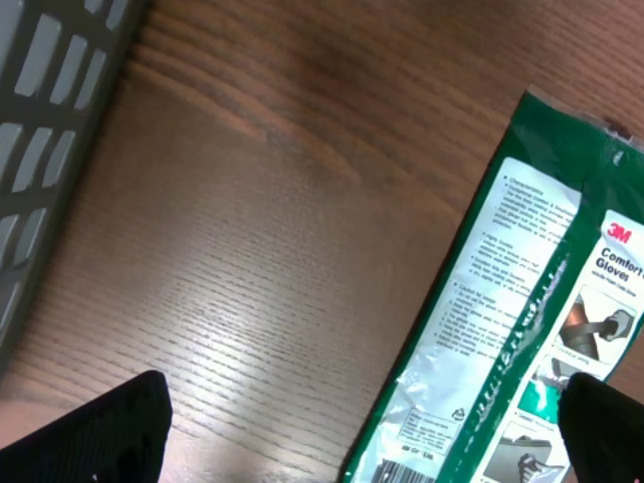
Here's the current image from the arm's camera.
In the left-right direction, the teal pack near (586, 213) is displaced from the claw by 133 mm to the right.
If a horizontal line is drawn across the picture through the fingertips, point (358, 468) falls below it.
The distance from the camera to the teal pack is 255 mm.
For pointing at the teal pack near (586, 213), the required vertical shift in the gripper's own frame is down.
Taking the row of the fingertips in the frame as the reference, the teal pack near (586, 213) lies above it.
